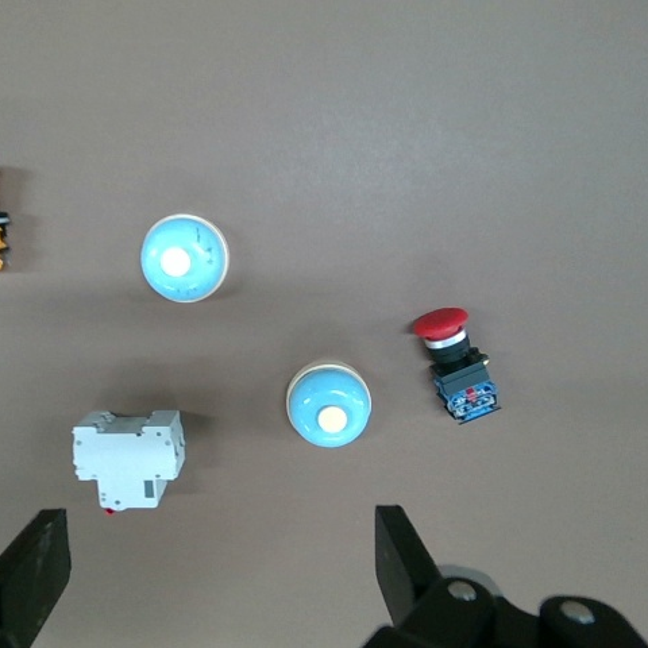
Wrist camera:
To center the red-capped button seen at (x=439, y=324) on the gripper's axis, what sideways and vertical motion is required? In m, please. Right: 0.141 meters and up: 0.037 meters.
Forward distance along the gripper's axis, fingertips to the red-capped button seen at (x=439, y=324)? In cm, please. 20.3 centimeters.
